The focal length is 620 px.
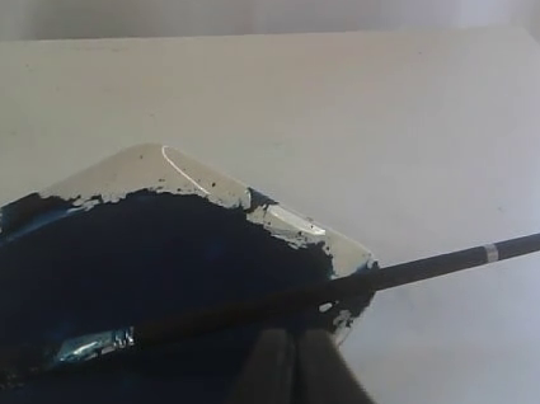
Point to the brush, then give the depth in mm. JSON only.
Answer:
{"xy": [297, 296], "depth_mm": 333}

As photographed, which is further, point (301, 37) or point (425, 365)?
point (301, 37)

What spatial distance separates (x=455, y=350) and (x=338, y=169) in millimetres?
185

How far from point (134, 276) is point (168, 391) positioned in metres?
0.089

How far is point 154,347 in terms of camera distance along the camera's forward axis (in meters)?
0.317

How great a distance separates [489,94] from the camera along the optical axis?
563mm

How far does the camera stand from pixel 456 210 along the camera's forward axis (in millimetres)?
420

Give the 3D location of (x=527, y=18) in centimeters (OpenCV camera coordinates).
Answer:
(32.1, -22.9, 78.3)

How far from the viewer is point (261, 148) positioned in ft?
1.641

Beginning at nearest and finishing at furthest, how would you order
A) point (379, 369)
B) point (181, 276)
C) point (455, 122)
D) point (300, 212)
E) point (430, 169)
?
point (379, 369), point (181, 276), point (300, 212), point (430, 169), point (455, 122)

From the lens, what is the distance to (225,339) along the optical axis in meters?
0.327

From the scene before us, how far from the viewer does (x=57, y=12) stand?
30.93 inches

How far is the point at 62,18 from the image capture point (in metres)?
0.791

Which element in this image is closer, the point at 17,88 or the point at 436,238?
the point at 436,238

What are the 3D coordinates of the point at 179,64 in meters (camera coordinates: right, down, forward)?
(-0.093, -0.142, 0.650)

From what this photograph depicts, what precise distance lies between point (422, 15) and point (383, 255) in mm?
505

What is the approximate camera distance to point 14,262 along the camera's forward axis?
0.386 meters

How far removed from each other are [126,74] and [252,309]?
0.383m
